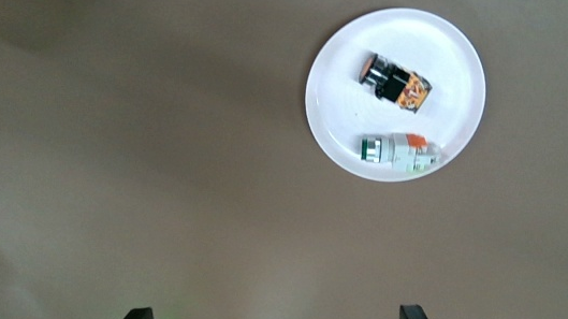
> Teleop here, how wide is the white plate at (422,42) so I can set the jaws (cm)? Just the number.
18.5
